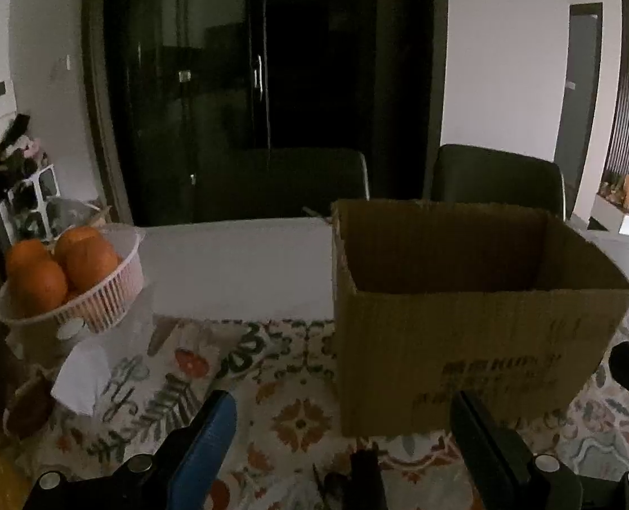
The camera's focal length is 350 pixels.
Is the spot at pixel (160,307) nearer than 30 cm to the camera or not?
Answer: No
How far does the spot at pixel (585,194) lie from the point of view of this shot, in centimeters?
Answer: 225.3 cm
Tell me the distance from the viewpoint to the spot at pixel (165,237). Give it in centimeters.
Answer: 61.8 cm
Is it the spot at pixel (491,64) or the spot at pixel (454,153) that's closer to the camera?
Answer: The spot at pixel (454,153)
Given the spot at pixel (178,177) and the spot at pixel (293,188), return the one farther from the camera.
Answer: The spot at pixel (178,177)
